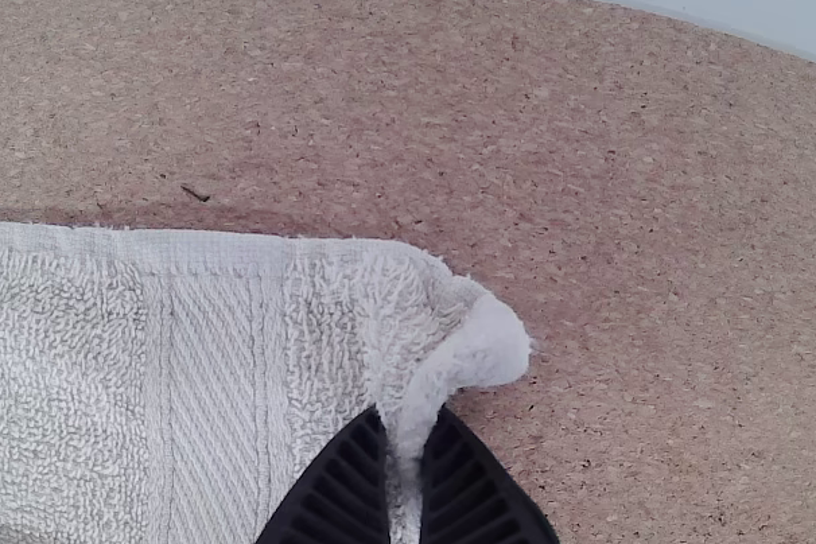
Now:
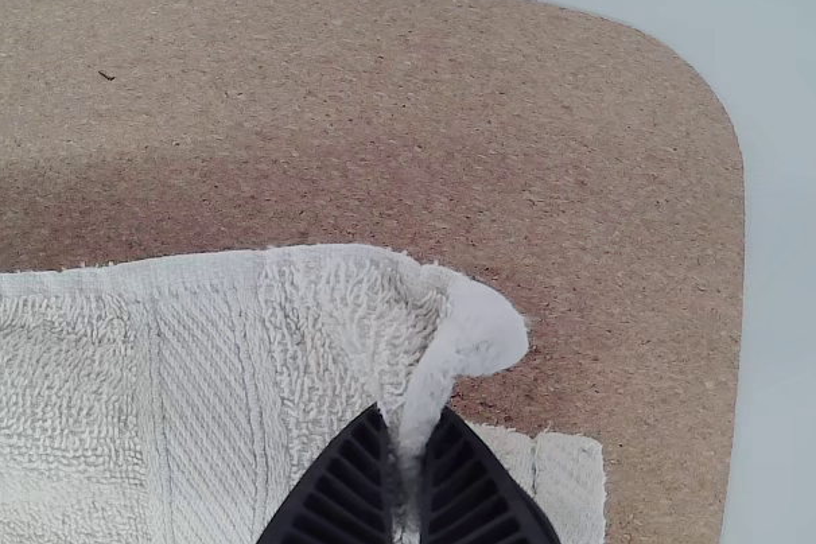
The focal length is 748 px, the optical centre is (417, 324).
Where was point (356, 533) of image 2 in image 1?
on the gripper
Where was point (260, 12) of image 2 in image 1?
[423, 74]
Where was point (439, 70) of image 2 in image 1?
[689, 169]
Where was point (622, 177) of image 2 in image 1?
out of view
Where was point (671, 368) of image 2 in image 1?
out of view
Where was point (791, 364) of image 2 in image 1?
out of view
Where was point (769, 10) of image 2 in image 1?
out of view
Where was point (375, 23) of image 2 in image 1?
[595, 92]
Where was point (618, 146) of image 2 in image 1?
out of view
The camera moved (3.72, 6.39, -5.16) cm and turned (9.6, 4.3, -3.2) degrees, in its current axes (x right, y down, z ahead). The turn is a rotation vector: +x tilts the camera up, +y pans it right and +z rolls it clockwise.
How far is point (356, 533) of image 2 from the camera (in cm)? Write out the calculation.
Same point in image 1: it moves with the camera, so can't triangulate
Depth: about 11.5 cm
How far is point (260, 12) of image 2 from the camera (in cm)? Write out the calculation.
Same point in image 1: (423, 74)
Lens distortion: too large to triangulate
Depth: about 18.8 cm
